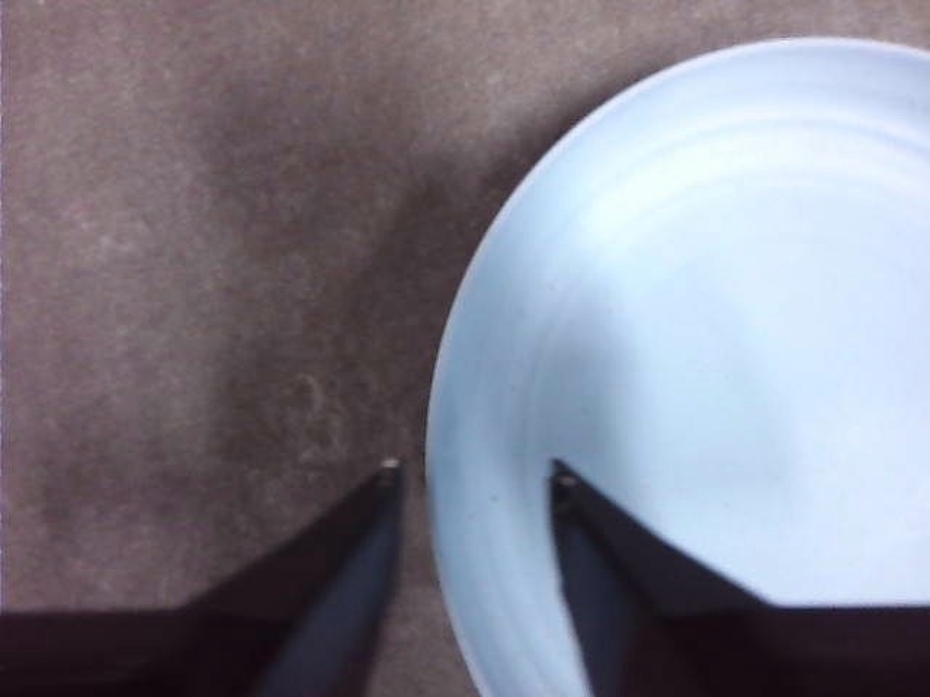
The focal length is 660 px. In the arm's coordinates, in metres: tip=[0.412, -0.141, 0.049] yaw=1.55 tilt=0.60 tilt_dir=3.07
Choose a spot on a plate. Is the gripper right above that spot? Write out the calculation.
Plate: pixel (689, 318)
Going straight down, the gripper lands at: (472, 487)
Gap right in the picture: about 0.060 m
Gap up in the picture: about 0.046 m
Picture right, in the arm's axes = (cos(yaw), sin(yaw)) = (cos(1.55), sin(1.55)) = (0.021, 1.000)
Picture up, in the arm's axes = (-sin(yaw), cos(yaw)) = (-1.000, 0.021)
Move = gap right * picture right + gap up * picture up = 0.060 * (0.021, 1.000) + 0.046 * (-1.000, 0.021) = (-0.045, 0.061) m
Target = tip + move = (0.412, -0.141) + (-0.045, 0.061) = (0.367, -0.080) m
Distance to move = sqrt((-0.045)^2 + 0.061^2) = 0.076 m
Lined up (within 0.02 m)? 0.076 >= 0.02, so no
